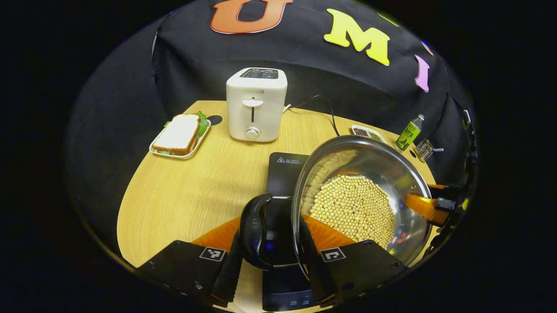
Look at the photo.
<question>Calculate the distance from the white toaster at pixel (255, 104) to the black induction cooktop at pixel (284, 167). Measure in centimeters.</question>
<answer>13.8cm</answer>
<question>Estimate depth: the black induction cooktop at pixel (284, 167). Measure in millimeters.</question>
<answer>227mm</answer>
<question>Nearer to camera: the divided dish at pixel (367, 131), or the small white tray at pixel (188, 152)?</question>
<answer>the small white tray</answer>
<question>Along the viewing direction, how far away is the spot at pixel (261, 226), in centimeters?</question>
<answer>10.1cm</answer>
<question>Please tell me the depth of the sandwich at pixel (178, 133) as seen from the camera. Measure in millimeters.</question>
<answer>242mm</answer>
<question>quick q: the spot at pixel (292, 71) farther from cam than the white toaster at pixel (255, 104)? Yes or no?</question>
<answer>yes</answer>
